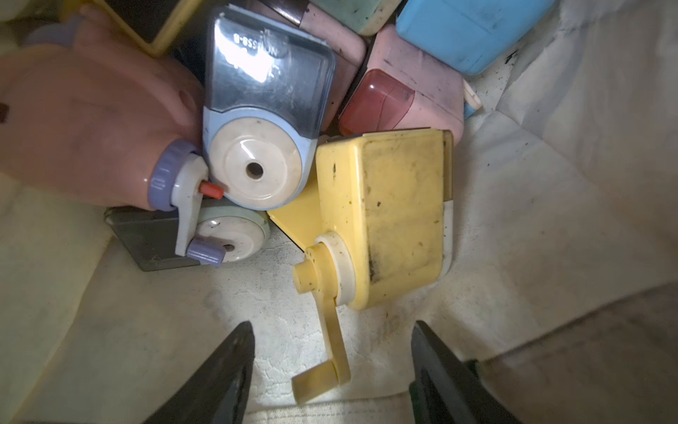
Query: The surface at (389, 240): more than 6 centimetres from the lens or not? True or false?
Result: True.
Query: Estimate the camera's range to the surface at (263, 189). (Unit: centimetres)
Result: 12.8 centimetres.
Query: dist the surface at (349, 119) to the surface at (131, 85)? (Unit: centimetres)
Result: 12.5 centimetres.
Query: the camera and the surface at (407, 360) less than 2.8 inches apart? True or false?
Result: False.
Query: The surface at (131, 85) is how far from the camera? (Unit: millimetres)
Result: 105 millimetres.
